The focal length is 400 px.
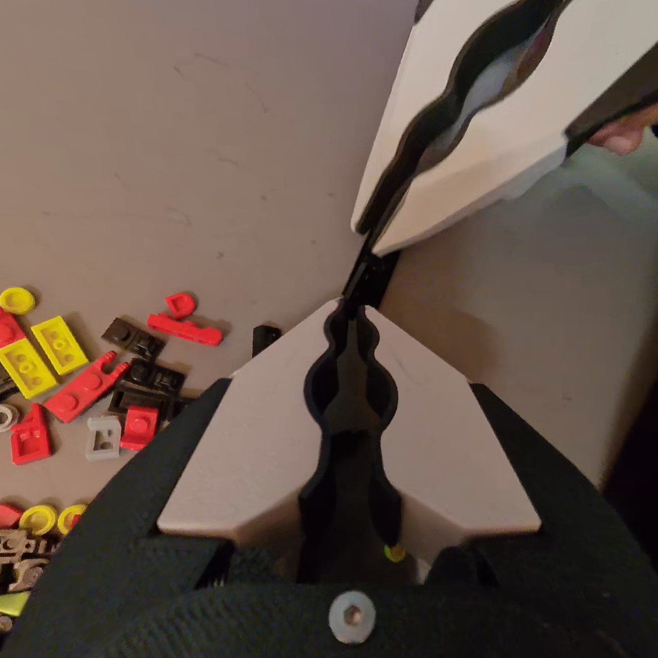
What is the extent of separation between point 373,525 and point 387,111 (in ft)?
0.465

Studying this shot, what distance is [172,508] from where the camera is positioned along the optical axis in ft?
0.224

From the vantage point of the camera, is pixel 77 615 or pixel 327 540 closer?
pixel 77 615

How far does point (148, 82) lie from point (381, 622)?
0.186 meters

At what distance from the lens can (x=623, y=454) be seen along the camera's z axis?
0.182m

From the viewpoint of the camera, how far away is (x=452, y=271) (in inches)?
7.10

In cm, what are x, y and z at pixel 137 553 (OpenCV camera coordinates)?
(-2.9, 3.5, 6.2)

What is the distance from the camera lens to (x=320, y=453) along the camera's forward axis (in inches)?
3.01

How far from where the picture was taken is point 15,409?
0.384ft

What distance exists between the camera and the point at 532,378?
0.178 metres

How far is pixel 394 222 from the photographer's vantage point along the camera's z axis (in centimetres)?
13.1

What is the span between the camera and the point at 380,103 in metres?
0.194

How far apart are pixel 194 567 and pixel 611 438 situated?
0.667 ft

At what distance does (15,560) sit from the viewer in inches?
4.15

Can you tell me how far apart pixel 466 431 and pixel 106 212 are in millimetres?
135

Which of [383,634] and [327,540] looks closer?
[383,634]

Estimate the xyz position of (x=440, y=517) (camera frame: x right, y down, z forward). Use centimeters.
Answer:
(1.9, 3.1, 6.3)

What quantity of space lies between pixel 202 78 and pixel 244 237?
69mm

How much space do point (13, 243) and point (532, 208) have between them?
0.222 meters

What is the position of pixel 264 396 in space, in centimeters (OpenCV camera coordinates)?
(-1.4, 1.6, 9.2)
